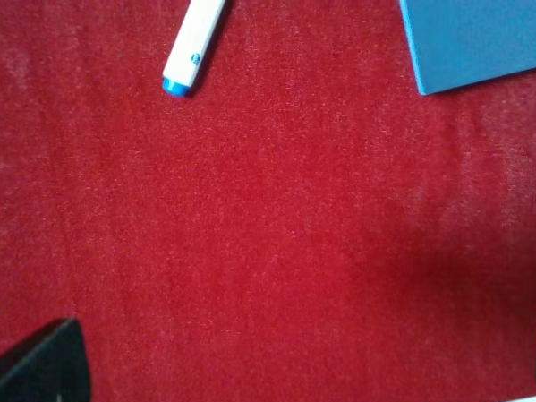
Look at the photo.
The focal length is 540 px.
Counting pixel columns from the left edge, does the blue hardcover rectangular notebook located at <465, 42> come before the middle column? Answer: No.
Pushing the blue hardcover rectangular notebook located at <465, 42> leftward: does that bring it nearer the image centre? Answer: Yes.
